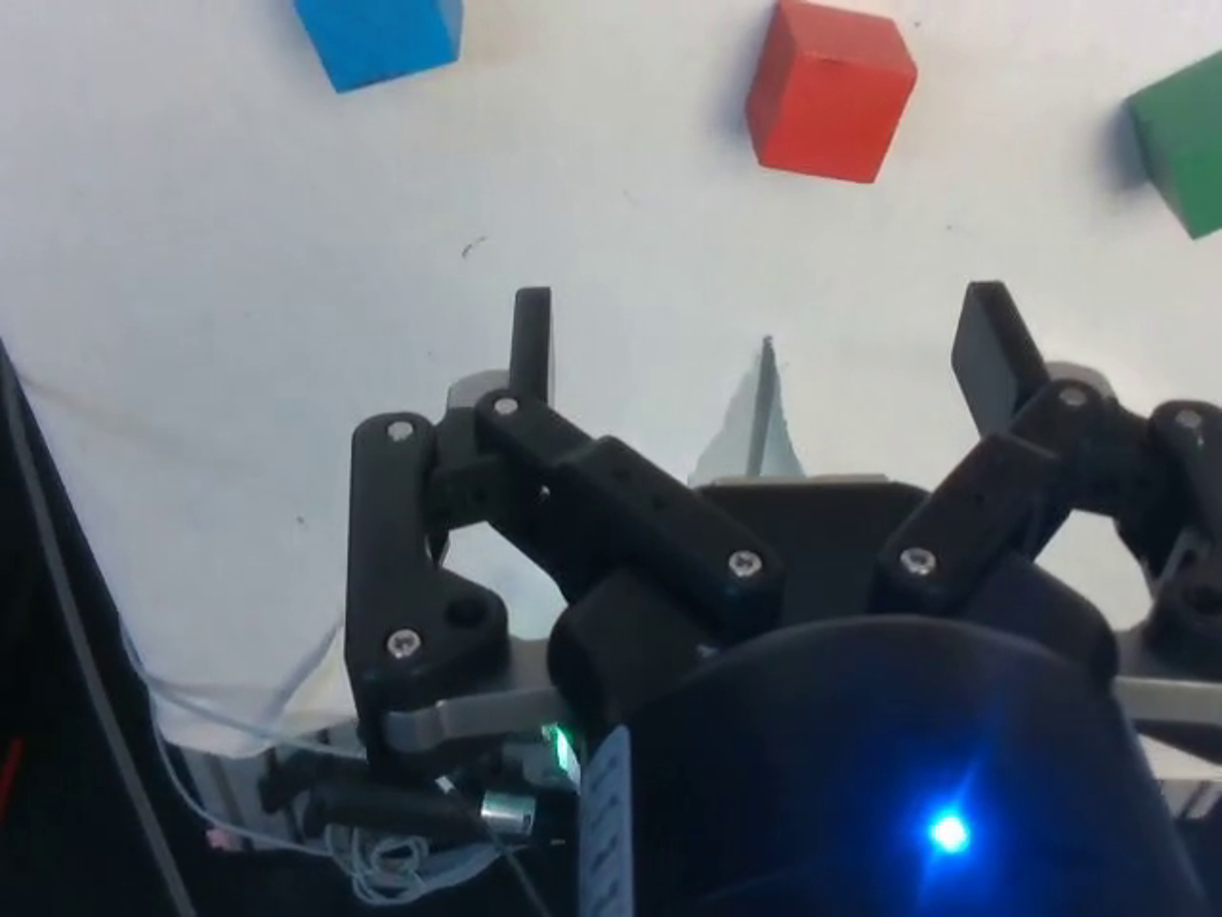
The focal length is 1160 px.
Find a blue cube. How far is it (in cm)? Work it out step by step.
Position in the image: (367, 39)
Endpoints: (316, 45), (459, 45)
Size in the image = 459 - 316 = 143 px
Real size ≈ 5.2 cm
Depth = focal length * real size / size in the image = 1160 * 5.2 / 143 = 42.2 cm
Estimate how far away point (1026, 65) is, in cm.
49.5
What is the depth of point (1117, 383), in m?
0.623
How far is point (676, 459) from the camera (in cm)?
64.9
